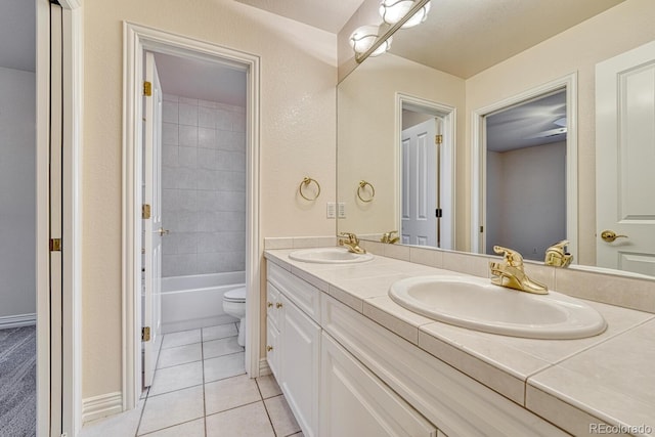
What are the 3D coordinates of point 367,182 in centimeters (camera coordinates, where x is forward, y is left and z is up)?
(181, -27, 24)

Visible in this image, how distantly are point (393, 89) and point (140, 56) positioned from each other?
4.57 ft

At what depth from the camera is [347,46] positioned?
1900 mm

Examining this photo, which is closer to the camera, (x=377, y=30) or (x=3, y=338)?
(x=377, y=30)

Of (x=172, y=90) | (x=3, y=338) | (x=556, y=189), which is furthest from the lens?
(x=172, y=90)

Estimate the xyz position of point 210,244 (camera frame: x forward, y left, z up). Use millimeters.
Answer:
(3131, 1336, -292)

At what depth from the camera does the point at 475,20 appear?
3.81 ft

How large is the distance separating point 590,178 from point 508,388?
0.74 m

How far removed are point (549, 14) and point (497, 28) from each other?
0.19 metres

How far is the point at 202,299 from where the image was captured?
8.29 feet

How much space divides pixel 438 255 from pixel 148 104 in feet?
5.75

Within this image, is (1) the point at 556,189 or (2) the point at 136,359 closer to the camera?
(1) the point at 556,189

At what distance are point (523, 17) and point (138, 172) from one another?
1810 mm

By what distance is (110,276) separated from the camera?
139 cm

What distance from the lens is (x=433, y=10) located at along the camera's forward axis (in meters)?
1.31

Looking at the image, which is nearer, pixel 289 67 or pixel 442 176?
pixel 442 176

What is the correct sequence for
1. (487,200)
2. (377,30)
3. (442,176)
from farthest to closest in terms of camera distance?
(377,30), (442,176), (487,200)

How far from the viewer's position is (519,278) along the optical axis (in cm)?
82

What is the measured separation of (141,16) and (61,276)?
53.1 inches

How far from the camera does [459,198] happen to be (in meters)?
1.21

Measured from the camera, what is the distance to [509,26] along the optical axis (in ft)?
3.32

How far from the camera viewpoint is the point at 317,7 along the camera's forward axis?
1.74 metres

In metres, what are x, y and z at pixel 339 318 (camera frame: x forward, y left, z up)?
(0.89, -0.04, -0.33)
